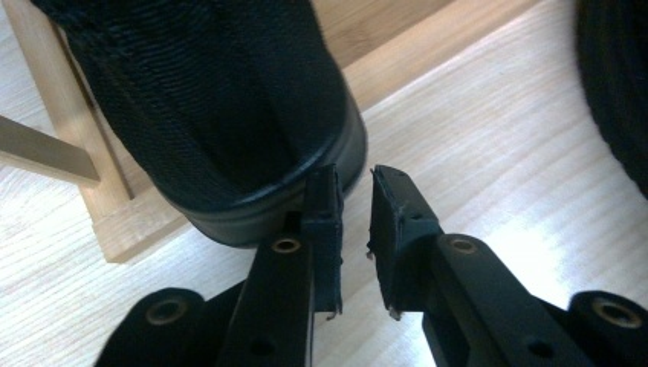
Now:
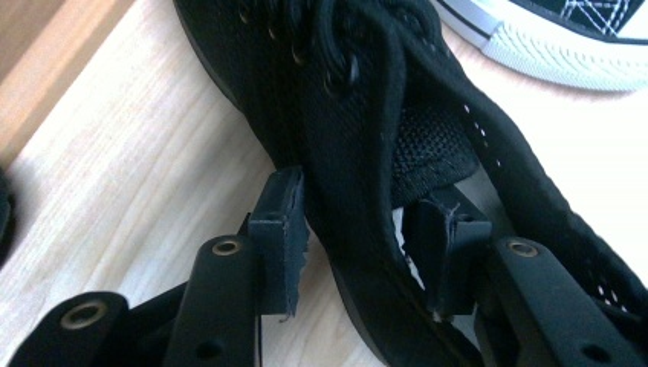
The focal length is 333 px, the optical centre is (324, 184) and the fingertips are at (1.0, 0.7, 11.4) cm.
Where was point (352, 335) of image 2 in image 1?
out of view
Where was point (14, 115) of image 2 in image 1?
[386, 75]
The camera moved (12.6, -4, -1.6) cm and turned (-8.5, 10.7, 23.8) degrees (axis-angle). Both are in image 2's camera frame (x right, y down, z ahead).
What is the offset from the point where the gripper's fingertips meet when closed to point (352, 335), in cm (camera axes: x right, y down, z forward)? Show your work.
In image 1: out of view, so can't triangulate
Depth: about 16.7 cm
Right of the camera = (x - centre x) * depth / focal length = (352 - 324) * 16.7 / 333 = 1.4 cm
Down from the camera = (y - centre y) * depth / focal length = (335 - 184) * 16.7 / 333 = 7.6 cm
From the fingertips = (right, down, depth) - fingertips = (1.4, 7.6, 16.7) - (1.0, 0.7, 11.4) = (0.4, 6.9, 5.3) cm
If I closed now, would that point be between the fingertips? no
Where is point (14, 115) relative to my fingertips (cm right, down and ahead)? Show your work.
In image 1: (386, 75)
Lens distortion: small
Corrected for the turn = (386, 75) rotated by (8.5, -10.7, -23.8) degrees = (264, 15)
Parallax in x = 264 - 14 = 250 px
Pixels from centre = 264 - 324 = -60 px
Depth = (focal length * move right - pixels from centre * move ahead) / parallax = (333 * 12.6 - (-60) * (-1.6)) / 250 = (4195.8 - 96) / 250 = 4099.8 / 250 = 16.4 cm
Right of the camera = (x - centre x) * depth / focal length = (14 - 324) * 16.4 / 333 = -15.3 cm
Down from the camera = (y - centre y) * depth / focal length = (115 - 184) * 16.4 / 333 = -3.4 cm
From the fingertips = (right, down, depth) - fingertips = (-15.3, -3.4, 16.4) - (1.0, 0.7, 11.4) = (-16.3, -4.1, 5.0) cm
If I closed now, would that point be between the fingertips? no
